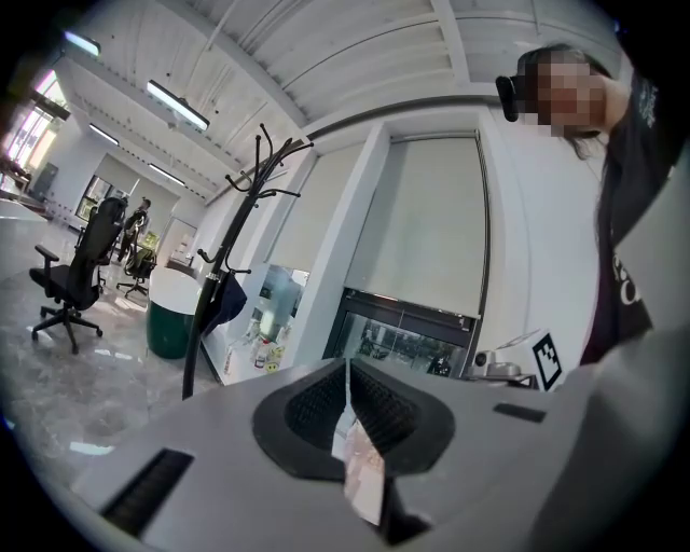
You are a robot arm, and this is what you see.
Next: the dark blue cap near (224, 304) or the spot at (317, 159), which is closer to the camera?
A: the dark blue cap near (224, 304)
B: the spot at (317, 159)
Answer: A
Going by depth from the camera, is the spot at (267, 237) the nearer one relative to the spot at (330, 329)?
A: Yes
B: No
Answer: B
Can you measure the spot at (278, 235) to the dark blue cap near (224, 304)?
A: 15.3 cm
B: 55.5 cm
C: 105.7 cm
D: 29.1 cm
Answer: C
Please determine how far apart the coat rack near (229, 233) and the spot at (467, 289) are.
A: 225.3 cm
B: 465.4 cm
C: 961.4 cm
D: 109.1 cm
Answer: D
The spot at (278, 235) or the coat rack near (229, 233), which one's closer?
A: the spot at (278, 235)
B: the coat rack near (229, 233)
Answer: B
